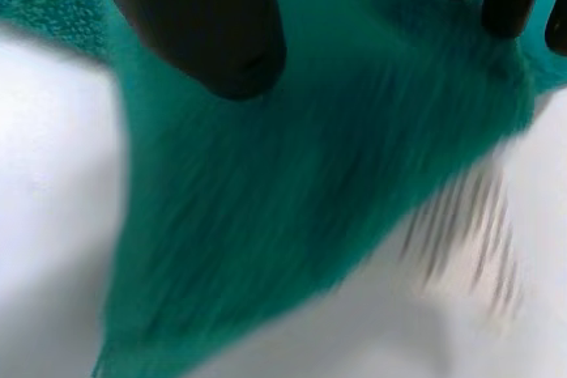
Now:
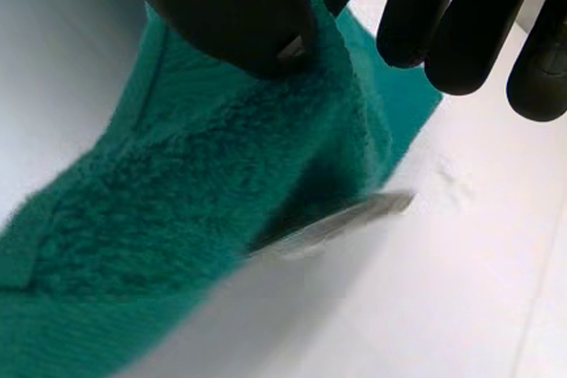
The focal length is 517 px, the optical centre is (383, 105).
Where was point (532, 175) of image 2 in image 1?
out of view
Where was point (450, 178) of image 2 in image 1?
out of view
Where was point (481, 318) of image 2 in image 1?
out of view
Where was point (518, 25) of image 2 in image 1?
out of view
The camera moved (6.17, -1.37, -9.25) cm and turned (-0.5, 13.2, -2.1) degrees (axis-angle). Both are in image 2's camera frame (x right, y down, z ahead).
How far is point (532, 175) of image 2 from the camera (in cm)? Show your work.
Same point in image 1: out of view, so can't triangulate
Depth by eye ≈ 48.7 cm
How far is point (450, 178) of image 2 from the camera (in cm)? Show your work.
Same point in image 1: out of view, so can't triangulate
Depth by eye ≈ 40.6 cm
